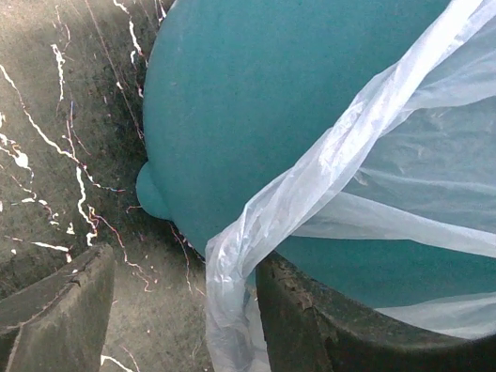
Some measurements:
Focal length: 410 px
Q1. Operator question: is the trash bag located at (450, 165) on the right of the gripper?
A1. yes

